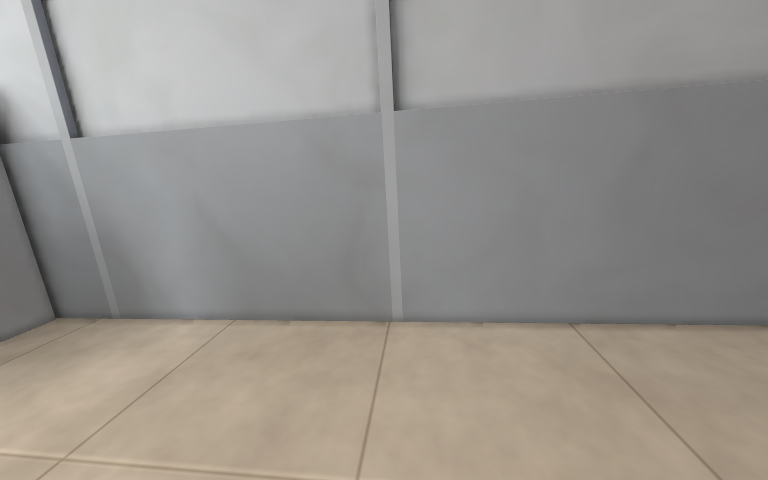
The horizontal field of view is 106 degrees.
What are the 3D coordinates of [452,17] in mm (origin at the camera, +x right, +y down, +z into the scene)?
(197, -641, 842)

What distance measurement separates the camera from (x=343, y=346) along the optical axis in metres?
0.912

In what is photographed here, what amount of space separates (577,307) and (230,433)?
3.380ft

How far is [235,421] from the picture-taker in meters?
0.652

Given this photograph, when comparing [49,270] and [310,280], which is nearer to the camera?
[310,280]

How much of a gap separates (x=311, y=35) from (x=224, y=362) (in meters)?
1.023

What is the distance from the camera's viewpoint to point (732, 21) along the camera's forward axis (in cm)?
76.7

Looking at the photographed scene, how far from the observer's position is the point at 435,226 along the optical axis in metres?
0.947

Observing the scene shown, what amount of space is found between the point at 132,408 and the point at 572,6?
1541mm

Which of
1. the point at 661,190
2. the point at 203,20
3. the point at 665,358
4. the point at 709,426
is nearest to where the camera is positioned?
the point at 709,426

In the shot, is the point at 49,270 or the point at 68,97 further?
the point at 49,270

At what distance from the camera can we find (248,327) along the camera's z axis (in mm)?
1063

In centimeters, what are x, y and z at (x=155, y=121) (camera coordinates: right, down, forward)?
(-79.9, -41.4, 102.2)

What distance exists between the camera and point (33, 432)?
653 mm

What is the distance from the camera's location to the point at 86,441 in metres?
0.622

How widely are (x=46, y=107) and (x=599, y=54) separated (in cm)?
184.4

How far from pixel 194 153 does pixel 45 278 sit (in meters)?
0.887

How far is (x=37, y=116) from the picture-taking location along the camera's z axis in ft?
3.518

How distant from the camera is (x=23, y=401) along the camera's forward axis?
29.62 inches

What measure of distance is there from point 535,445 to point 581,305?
557 mm

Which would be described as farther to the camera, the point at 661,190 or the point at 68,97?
the point at 68,97

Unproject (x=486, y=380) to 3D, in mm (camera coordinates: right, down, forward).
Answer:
(257, 352, 733)

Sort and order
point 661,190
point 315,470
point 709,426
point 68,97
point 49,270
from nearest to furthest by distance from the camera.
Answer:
point 315,470, point 709,426, point 661,190, point 68,97, point 49,270
